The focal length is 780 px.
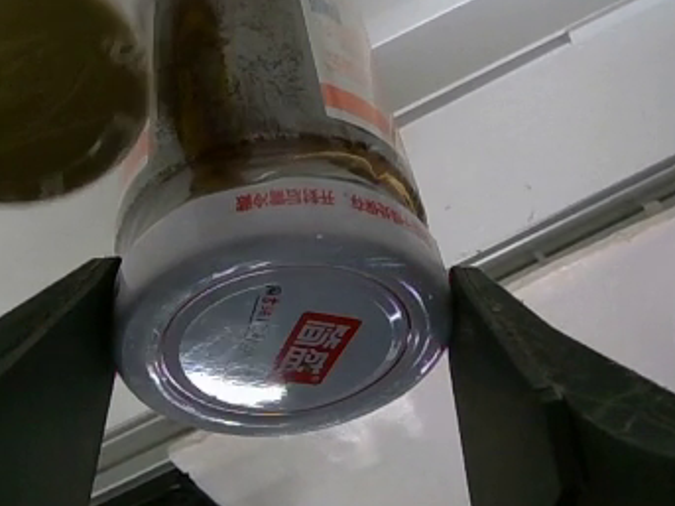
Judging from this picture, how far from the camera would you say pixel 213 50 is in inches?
5.96

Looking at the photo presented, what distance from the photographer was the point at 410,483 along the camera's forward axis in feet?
1.623

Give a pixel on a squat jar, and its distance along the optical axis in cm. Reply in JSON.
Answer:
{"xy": [264, 99], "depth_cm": 13.8}

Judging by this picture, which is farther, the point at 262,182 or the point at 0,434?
the point at 262,182

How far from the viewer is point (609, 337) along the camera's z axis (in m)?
0.445

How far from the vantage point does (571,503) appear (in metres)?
0.079

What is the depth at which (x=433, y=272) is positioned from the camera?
0.436ft

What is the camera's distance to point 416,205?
14.2 centimetres

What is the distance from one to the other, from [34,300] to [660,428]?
90mm

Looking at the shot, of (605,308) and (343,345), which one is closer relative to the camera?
(343,345)

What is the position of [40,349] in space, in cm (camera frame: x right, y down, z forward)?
(-4.0, 1.3, 10.3)

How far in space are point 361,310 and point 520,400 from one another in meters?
0.042

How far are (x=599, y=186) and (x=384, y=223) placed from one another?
0.261m

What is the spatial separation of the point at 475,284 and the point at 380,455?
1.138 feet

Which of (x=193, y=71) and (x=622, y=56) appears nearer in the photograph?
(x=193, y=71)

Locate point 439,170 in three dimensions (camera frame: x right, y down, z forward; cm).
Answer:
(4.2, -3.5, 32.1)

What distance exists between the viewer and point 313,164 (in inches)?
5.03

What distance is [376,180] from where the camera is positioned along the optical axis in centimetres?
13.4
